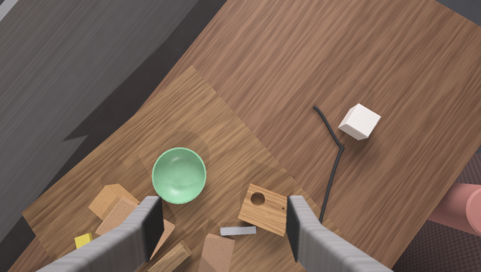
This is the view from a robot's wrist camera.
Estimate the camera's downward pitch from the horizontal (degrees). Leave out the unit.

81

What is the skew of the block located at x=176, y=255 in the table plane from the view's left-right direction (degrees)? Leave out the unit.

41

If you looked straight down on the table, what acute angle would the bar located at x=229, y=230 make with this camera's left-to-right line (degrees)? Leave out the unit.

4

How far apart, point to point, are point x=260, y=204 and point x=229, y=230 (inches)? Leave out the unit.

3.0

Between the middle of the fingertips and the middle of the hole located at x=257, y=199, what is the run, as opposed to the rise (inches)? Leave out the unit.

1.4

